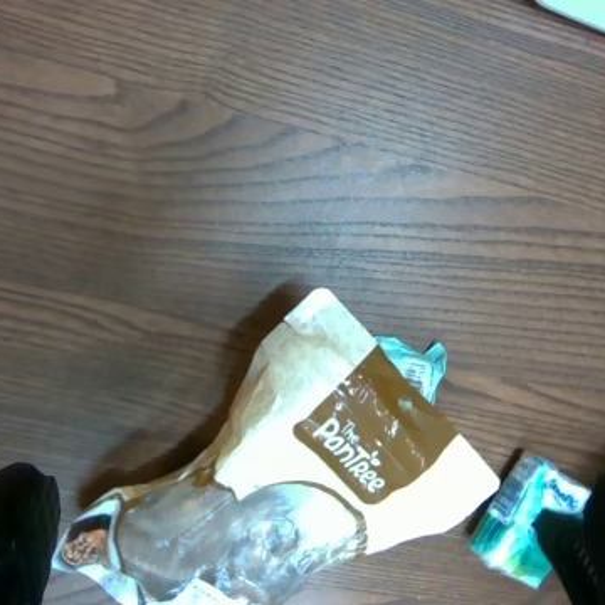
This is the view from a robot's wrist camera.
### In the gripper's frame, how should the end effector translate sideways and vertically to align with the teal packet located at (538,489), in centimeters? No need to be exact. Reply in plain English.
It's 15 centimeters right and 19 centimeters down.

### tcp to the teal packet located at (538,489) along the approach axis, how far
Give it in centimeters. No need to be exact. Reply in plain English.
I'd say 19 centimeters.

